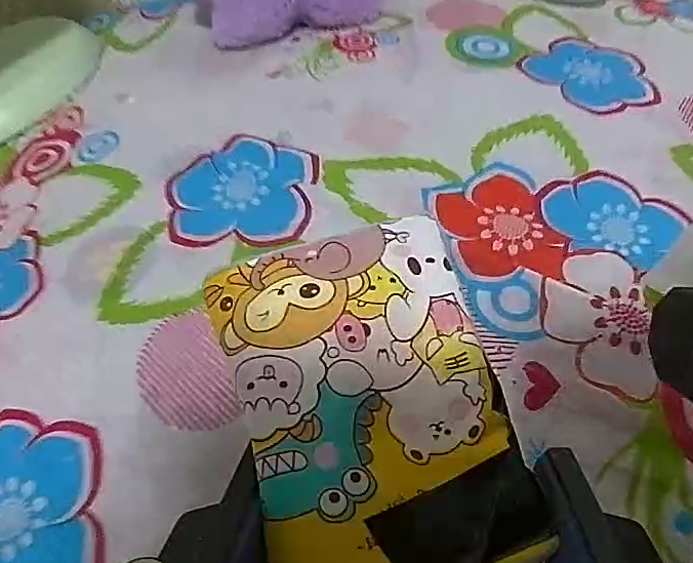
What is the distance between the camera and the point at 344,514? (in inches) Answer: 3.8 in
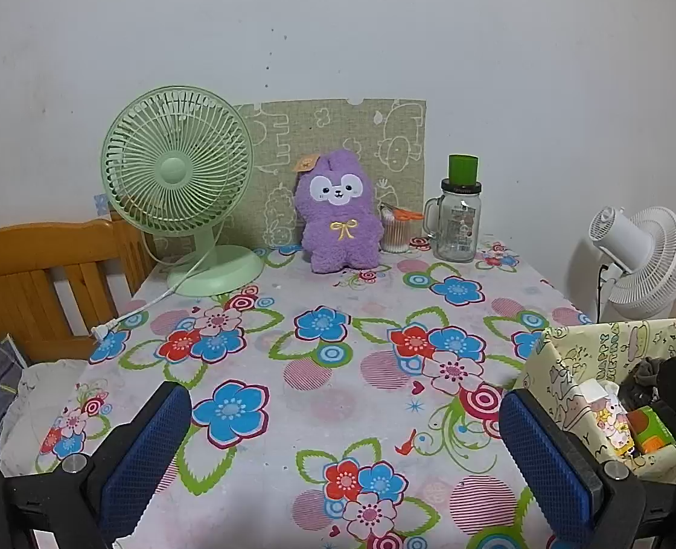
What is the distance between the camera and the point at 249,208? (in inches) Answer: 27.7 in
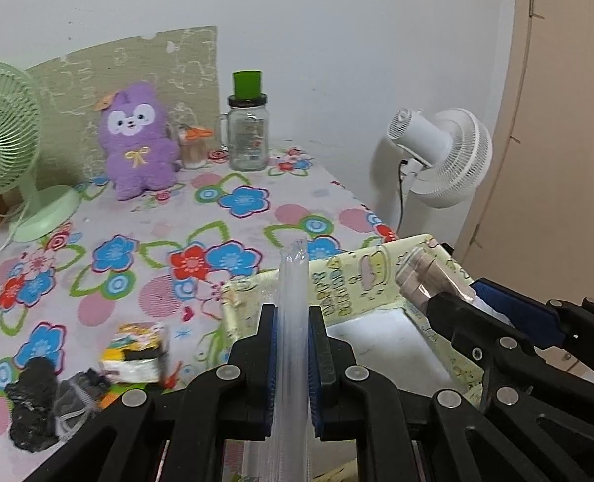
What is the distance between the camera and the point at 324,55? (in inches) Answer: 24.0 in
